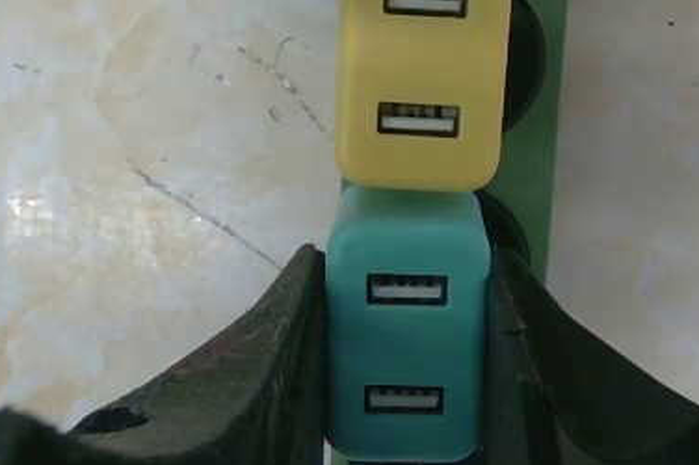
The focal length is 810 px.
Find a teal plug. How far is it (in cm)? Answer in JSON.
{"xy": [408, 253], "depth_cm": 12.3}
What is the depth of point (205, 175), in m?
0.200
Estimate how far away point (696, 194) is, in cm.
20.8
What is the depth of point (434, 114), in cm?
12.4
